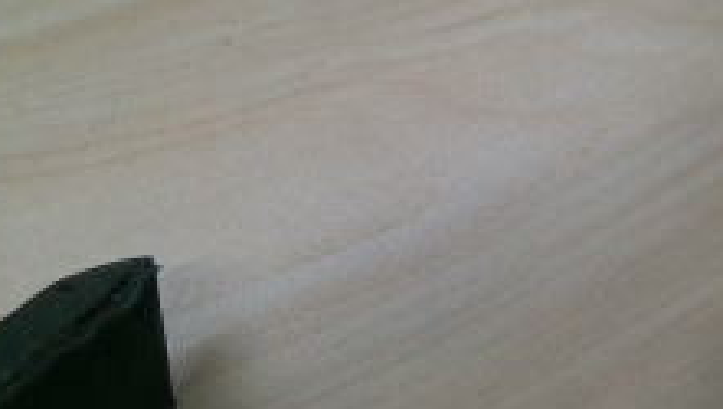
1. Depth reading at the spot at pixel (x=433, y=106) (cm)? Reply in plain English.
11.9cm.
2. Check which of the spot at pixel (x=99, y=387) and the spot at pixel (x=377, y=53) is farther from the camera. Reply in plain English.
The spot at pixel (x=377, y=53), by depth.
3. Is the spot at pixel (x=534, y=315) set back farther from the camera than the spot at pixel (x=567, y=14)?
no
